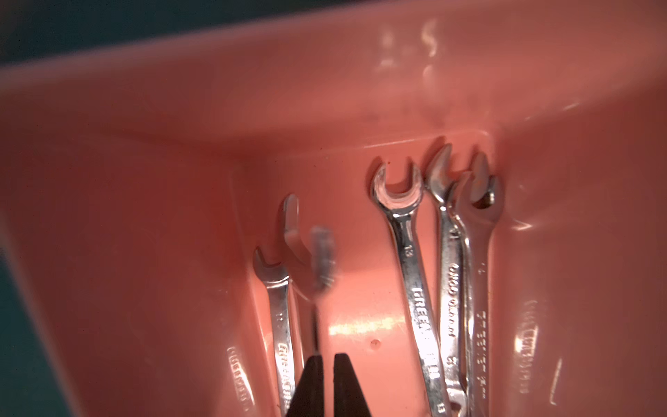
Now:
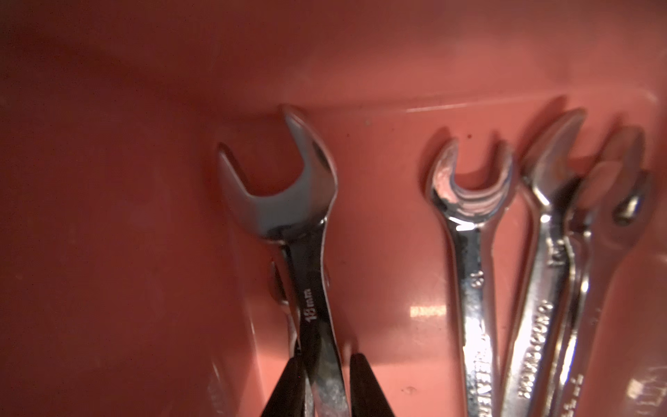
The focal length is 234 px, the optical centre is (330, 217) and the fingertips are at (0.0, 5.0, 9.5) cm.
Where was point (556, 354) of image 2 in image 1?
[465, 299]
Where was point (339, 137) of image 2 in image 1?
[310, 168]
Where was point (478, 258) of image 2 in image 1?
[408, 237]
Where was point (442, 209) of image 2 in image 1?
[382, 208]
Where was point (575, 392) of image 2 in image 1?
[482, 325]
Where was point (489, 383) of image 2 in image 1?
[428, 323]
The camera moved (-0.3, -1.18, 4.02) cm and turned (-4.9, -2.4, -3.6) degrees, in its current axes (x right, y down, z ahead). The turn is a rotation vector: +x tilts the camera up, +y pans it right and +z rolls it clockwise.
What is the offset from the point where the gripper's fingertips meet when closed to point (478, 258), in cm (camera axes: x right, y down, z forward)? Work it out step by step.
In image 1: (408, 237)
Lens distortion: small
Without the rotation = (408, 237) rotated by (4.9, 2.4, 3.6) degrees = (418, 222)
Disparity in x = 418 - 478 = -60 px
Pixels from centre = 418 - 330 = 88 px
Depth = (focal length * move right - pixels from centre * move ahead) / disparity = (234 * (-0.3) - 88 * 4.02) / (-60) = (-70.2 - 353.76) / (-60) = -423.96 / (-60) = 7.1 cm
Right of the camera = (x - centre x) * depth / focal length = (478 - 330) * 7.1 / 234 = 4.5 cm
Down from the camera = (y - centre y) * depth / focal length = (258 - 217) * 7.1 / 234 = 1.2 cm
From the fingertips = (right, down, depth) - fingertips = (4.5, 1.2, 7.1) - (0.0, 5.0, 9.5) = (4.5, -3.8, -2.4) cm
Between the fingers? no
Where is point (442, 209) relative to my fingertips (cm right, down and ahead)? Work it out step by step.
In image 1: (382, 208)
Lens distortion: small
Without the rotation = (382, 208) rotated by (4.9, 2.4, 3.6) degrees = (394, 191)
Disparity in x = 394 - 442 = -48 px
Pixels from centre = 394 - 330 = 64 px
Depth = (focal length * move right - pixels from centre * move ahead) / disparity = (234 * (-0.3) - 64 * 4.02) / (-48) = (-70.2 - 257.28) / (-48) = -327.48 / (-48) = 6.8 cm
Right of the camera = (x - centre x) * depth / focal length = (442 - 330) * 6.8 / 234 = 3.3 cm
Down from the camera = (y - centre y) * depth / focal length = (209 - 217) * 6.8 / 234 = -0.2 cm
From the fingertips = (right, down, depth) - fingertips = (3.3, -0.2, 6.8) - (0.0, 5.0, 9.5) = (3.3, -5.2, -2.7) cm
Between the fingers? no
